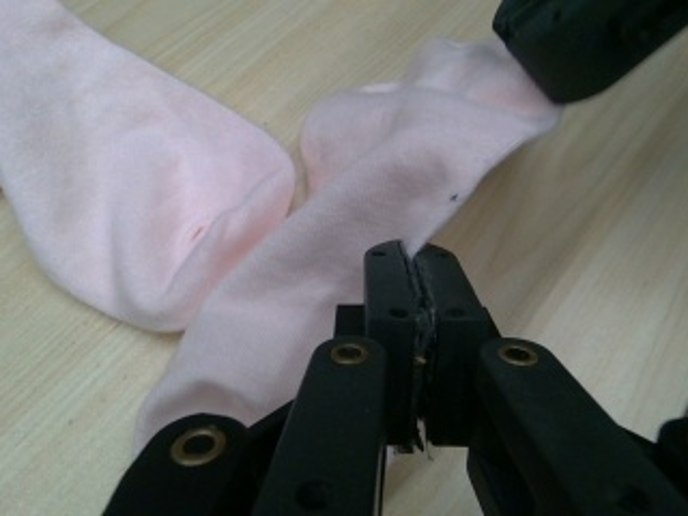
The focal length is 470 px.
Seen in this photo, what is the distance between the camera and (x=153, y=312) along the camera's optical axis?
141 millimetres

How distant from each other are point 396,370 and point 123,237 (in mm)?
114

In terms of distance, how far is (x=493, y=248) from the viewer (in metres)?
0.15

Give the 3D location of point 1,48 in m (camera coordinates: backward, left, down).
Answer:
(-0.156, 0.111, -0.068)

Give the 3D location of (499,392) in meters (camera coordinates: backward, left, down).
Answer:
(-0.062, -0.021, 0.018)

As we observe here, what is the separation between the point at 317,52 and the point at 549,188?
10.8cm

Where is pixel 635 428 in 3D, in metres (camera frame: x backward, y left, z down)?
(-0.126, -0.082, 0.048)

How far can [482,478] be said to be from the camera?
0.241ft

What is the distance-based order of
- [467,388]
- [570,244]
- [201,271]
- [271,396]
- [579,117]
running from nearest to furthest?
[467,388] < [271,396] < [201,271] < [570,244] < [579,117]

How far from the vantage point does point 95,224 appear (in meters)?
0.15

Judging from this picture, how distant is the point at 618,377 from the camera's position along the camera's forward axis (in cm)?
13.3

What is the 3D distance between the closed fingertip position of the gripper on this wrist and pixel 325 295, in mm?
19

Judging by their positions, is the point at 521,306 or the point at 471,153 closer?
the point at 471,153

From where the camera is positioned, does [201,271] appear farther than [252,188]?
No

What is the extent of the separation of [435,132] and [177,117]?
111 mm

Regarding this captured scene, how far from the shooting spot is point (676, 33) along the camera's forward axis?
92 millimetres

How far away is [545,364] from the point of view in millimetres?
67

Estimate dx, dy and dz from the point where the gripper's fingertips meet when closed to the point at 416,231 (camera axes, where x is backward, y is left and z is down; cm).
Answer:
(1.4, 0.0, -1.3)

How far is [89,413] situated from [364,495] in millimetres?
115

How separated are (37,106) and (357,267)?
4.88 inches

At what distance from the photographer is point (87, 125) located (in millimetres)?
160

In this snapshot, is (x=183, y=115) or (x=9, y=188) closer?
(x=9, y=188)

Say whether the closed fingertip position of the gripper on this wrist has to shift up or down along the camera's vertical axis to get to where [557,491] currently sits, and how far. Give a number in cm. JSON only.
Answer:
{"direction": "down", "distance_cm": 1.7}

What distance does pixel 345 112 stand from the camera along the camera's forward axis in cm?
15.1

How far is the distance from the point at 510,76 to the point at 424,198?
0.03 meters

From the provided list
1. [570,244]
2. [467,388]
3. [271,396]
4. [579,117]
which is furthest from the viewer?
[579,117]

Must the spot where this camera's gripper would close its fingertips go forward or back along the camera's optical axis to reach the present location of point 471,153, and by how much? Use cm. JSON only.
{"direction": "back", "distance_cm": 2.4}
